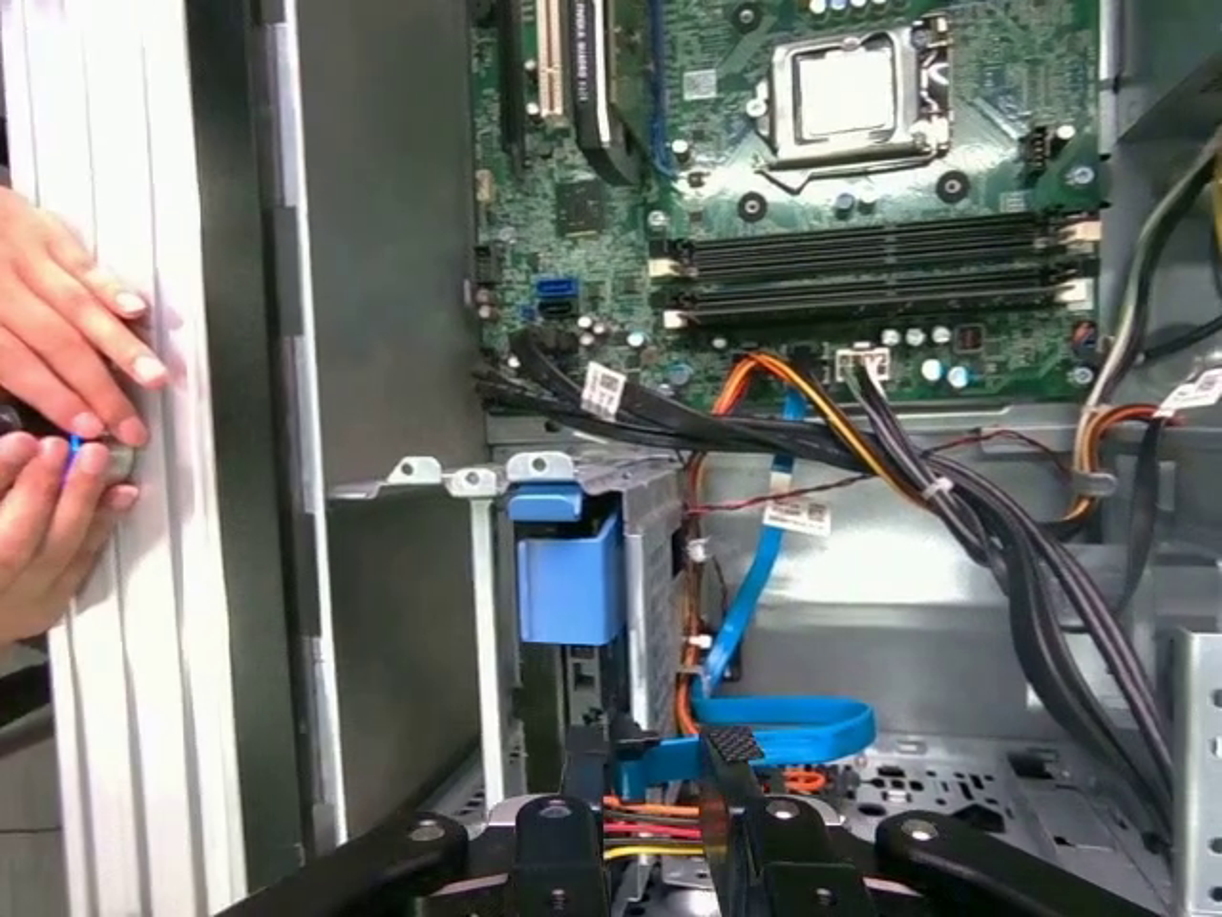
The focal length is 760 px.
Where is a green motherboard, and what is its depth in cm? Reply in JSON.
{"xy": [825, 182], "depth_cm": 29.9}
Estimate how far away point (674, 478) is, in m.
0.262
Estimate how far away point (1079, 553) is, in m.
0.241
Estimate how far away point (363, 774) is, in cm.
23.8
